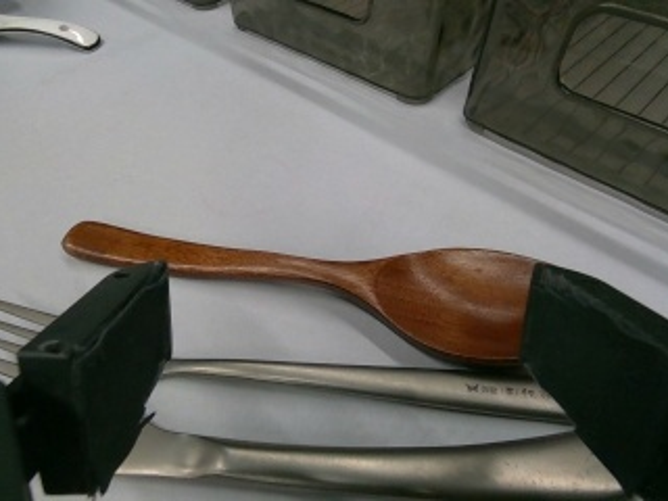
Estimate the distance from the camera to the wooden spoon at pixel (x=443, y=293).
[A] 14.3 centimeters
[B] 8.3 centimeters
A
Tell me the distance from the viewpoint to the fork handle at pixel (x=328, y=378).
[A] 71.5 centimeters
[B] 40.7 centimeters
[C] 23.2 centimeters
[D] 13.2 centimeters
D
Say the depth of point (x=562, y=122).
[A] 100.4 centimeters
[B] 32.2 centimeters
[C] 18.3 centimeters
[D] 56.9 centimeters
C
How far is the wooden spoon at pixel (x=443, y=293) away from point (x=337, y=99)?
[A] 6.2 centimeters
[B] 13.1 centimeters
B
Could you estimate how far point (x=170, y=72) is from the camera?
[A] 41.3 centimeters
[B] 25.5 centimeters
B
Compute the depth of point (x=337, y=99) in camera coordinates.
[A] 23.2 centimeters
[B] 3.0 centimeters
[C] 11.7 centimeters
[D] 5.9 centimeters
A
